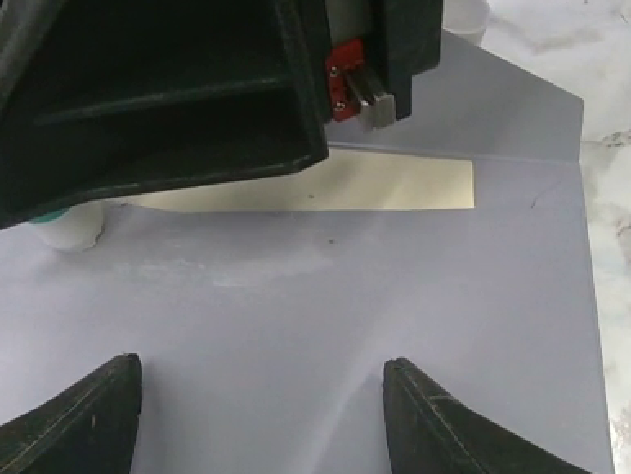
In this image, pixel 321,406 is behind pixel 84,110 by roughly 32 millimetres.
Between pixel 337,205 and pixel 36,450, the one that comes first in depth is pixel 36,450.
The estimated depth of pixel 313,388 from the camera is 151 millimetres.
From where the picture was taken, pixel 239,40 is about 117 millimetres away.
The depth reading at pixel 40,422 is 98 millimetres.
